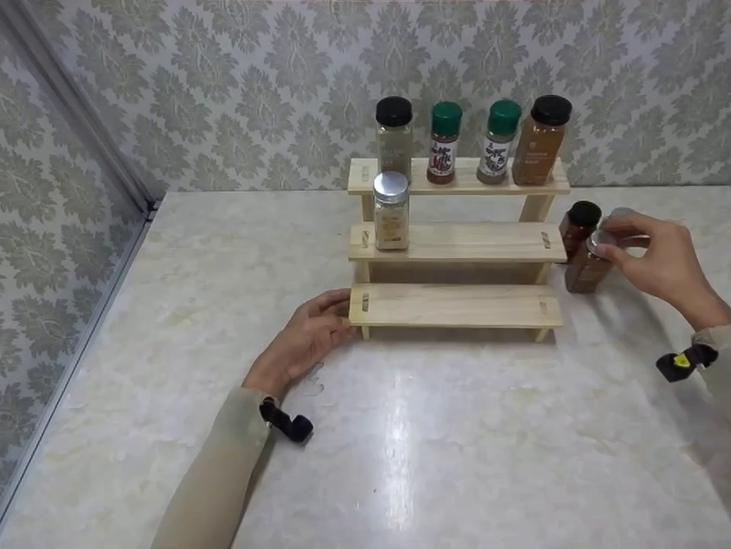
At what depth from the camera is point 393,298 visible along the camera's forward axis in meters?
0.569

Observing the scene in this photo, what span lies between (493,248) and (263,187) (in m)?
0.475

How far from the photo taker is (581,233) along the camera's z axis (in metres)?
0.595

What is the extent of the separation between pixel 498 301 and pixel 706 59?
0.464 meters

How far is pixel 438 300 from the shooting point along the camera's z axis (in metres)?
0.558

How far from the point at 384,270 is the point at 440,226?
14.2 cm

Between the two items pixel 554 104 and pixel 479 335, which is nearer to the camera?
pixel 554 104

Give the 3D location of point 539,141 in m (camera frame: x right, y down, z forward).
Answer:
(0.207, -0.157, 0.468)

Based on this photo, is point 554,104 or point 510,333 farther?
point 510,333

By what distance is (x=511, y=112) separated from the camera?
18.01 inches

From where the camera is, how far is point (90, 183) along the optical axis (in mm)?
715

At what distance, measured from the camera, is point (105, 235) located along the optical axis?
751 millimetres

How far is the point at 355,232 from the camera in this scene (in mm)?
573

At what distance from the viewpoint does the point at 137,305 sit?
2.167 feet

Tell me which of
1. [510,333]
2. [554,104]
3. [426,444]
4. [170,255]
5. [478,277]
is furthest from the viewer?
[170,255]

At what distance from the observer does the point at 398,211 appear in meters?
0.488

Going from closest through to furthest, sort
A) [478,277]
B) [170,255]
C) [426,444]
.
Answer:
1. [426,444]
2. [478,277]
3. [170,255]

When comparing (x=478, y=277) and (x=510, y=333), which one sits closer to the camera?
(x=510, y=333)

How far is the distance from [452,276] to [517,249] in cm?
14.1

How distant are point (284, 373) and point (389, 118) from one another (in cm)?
34.6

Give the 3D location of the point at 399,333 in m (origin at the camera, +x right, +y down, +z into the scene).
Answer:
(0.051, 0.087, 0.594)

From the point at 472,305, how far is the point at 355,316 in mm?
162

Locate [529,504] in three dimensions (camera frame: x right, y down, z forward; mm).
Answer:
(192, 267, 460)
